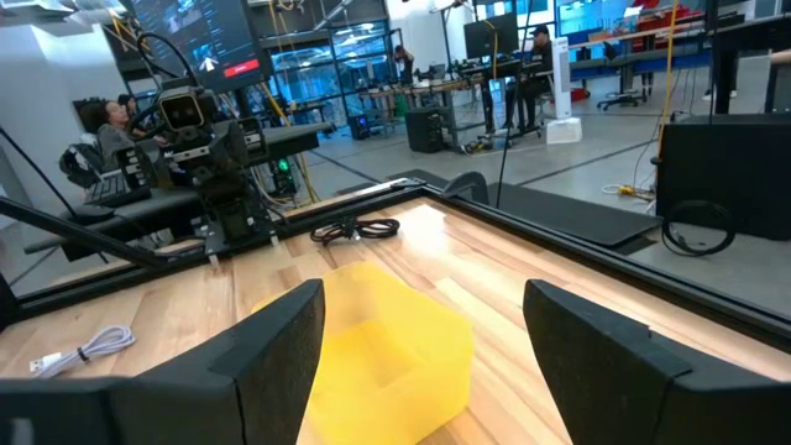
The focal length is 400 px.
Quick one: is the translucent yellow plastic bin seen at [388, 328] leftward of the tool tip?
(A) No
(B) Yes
B
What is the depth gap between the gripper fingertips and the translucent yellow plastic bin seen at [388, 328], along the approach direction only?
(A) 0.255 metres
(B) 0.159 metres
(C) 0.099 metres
A
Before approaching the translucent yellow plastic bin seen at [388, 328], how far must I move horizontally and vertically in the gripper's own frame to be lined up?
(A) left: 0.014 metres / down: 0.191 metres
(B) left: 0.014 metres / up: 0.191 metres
A
